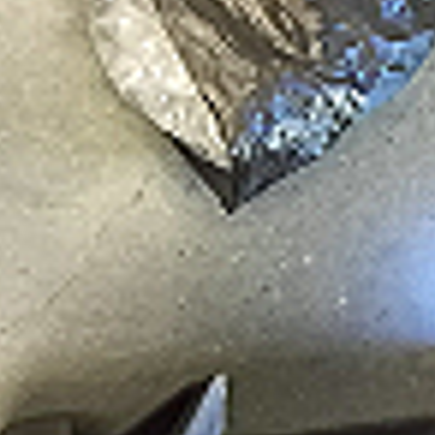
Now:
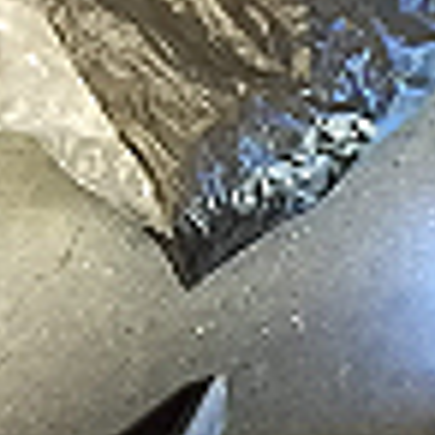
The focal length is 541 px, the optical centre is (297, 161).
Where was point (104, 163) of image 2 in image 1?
[184, 114]
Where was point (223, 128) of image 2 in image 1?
[264, 89]
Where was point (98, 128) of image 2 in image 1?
[184, 87]
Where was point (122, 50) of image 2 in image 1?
[204, 40]
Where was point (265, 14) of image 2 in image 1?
[292, 19]
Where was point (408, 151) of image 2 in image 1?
[399, 132]
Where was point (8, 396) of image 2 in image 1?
[96, 293]
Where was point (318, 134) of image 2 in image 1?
[324, 97]
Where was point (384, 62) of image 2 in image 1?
[369, 52]
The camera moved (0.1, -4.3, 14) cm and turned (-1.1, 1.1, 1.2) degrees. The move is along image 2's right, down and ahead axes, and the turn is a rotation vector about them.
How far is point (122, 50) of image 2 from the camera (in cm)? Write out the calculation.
In image 1: (204, 40)
Lens distortion: small
With the camera's turn undone = (204, 40) rotated by (1.1, -1.1, -1.2) degrees = (190, 31)
Disparity in x = 190 - 122 = 68 px
Pixels from centre = 190 - 297 = -107 px
Depth = (focal length * move right - pixels from centre * move ahead) / disparity = (541 * 0.1 - (-107) * 14) / 68 = (54.1 - (-1498)) / 68 = 1552.1 / 68 = 22.8 cm
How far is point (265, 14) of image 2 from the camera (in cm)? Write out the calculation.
In image 1: (292, 19)
Lens distortion: small
With the camera's turn undone = (292, 19) rotated by (1.1, -1.1, -1.2) degrees = (278, 8)
Disparity in x = 278 - 265 = 13 px
Pixels from centre = 278 - 297 = -19 px
Depth = (focal length * move right - pixels from centre * move ahead) / disparity = (541 * 0.1 - (-19) * 14) / 13 = (54.1 - (-266)) / 13 = 320.1 / 13 = 24.6 cm
